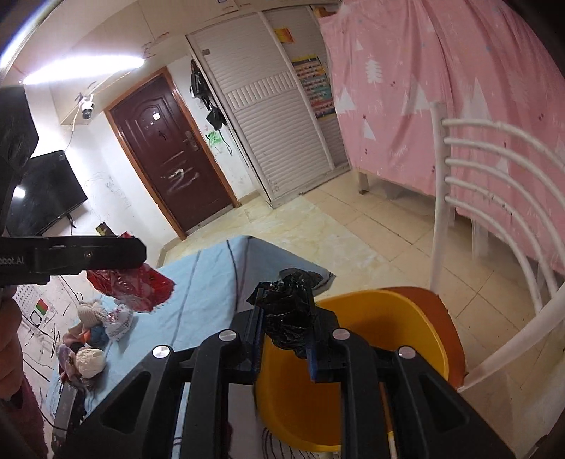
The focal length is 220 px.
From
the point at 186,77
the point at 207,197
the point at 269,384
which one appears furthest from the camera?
the point at 207,197

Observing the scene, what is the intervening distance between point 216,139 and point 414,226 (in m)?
2.166

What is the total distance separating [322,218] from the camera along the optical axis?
66.56 inches

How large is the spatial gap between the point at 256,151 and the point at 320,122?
728mm

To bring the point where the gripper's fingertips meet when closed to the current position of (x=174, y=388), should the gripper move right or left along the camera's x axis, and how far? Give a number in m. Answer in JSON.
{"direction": "left", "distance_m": 0.039}

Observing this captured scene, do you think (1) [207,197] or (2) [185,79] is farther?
(1) [207,197]

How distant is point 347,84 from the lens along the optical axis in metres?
1.148

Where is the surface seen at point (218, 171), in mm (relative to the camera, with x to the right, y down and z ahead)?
(-767, -807, 2374)

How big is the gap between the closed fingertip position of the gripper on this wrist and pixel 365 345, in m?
0.066

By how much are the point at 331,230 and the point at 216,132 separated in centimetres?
172.6

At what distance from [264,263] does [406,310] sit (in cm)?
22.8

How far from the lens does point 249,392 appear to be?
0.190m

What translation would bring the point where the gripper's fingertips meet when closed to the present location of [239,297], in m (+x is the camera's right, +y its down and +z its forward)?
(-0.051, 0.027, 0.106)

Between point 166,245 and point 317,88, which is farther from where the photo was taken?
point 166,245

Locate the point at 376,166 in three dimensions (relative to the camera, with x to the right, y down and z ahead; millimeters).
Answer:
(636, -510, 1327)

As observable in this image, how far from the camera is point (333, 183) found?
2095 millimetres

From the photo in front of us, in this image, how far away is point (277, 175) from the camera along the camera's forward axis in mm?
2035

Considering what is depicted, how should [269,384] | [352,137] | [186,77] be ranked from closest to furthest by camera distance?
[269,384], [352,137], [186,77]

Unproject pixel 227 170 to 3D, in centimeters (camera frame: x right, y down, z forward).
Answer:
(-67.3, -83.1, 242.6)

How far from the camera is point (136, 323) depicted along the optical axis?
25.4cm

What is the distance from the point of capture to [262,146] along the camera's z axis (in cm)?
185.7

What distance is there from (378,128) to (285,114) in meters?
0.980

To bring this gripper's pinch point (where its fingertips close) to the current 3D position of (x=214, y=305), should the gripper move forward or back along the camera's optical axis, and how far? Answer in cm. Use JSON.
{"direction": "forward", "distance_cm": 9.4}

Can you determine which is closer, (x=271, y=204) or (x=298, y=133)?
(x=298, y=133)

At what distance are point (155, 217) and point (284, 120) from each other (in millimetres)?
1894

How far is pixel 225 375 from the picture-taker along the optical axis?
6.4 cm

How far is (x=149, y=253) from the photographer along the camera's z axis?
6.994 feet
